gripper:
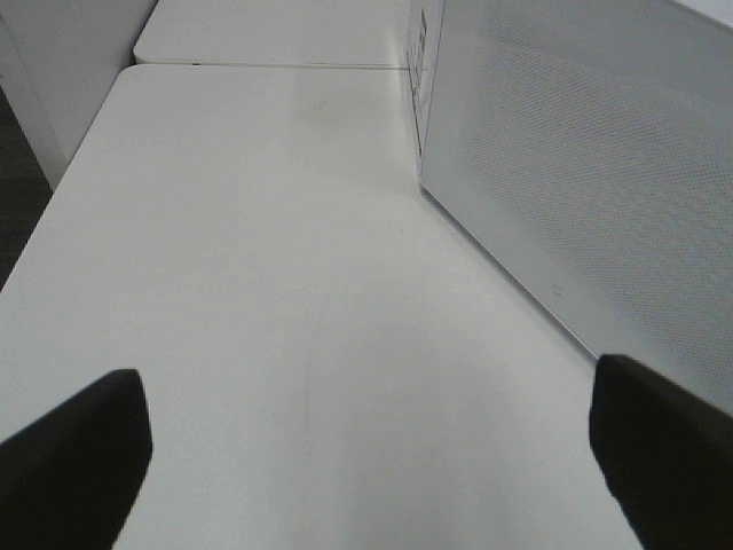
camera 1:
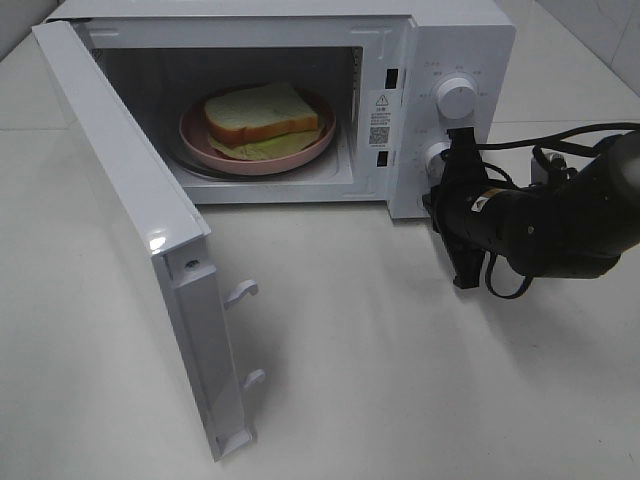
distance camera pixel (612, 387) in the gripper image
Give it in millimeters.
111 mm
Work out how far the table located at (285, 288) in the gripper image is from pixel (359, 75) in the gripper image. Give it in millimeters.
326 mm
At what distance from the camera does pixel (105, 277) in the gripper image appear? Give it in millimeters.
447 mm
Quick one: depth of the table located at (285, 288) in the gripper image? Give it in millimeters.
443 mm
